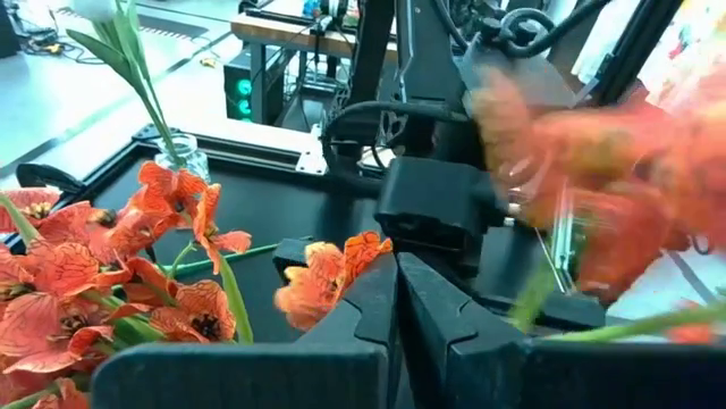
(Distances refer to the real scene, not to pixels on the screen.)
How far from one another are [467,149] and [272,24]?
1549 mm

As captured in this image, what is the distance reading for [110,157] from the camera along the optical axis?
1.963 feet

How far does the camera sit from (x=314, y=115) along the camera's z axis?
2.31m

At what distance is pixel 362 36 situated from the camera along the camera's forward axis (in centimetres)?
47.9

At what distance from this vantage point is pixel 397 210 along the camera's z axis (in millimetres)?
177

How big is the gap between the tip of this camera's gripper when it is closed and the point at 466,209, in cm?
7.9

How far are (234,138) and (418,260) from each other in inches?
27.29

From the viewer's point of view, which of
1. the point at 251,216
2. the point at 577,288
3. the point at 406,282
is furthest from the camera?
the point at 251,216

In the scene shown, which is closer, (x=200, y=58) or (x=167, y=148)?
(x=167, y=148)

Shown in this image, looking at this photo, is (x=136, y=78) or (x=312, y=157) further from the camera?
(x=312, y=157)

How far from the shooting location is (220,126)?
2.426ft

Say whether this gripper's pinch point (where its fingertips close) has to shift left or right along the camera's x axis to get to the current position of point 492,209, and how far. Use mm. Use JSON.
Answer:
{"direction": "right", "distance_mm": 53}

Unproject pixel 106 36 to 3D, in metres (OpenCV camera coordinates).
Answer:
(-0.231, -0.152, 0.324)

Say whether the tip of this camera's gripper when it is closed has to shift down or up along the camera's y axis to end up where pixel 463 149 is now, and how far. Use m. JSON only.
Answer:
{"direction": "up", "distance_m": 0.054}

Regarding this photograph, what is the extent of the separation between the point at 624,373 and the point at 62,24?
15.362 feet

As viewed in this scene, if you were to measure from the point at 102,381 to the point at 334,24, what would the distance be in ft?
5.73

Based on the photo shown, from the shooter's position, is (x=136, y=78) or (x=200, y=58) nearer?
(x=136, y=78)

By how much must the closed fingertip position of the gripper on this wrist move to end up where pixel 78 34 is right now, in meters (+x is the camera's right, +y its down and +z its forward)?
(-0.242, -0.159, 0.185)

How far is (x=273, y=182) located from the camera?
2.088 feet

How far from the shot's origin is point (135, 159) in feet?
2.05

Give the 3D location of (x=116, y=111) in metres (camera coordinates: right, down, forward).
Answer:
(-1.639, -0.630, 2.395)

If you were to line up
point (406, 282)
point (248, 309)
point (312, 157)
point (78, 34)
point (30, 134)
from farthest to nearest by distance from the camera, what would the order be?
point (30, 134) → point (312, 157) → point (248, 309) → point (78, 34) → point (406, 282)

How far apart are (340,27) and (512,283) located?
139.8cm

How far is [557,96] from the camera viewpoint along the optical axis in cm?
20.0

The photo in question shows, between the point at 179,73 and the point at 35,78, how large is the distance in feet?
3.05

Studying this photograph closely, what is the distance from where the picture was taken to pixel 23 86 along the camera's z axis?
8.031ft

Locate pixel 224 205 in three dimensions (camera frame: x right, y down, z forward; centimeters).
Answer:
(-22.1, -0.4, 57.3)
